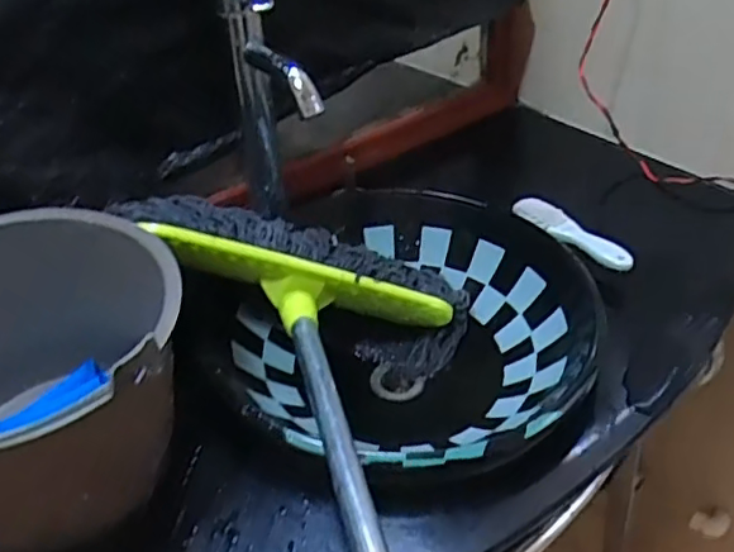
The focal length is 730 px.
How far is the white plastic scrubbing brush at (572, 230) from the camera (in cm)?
81.9
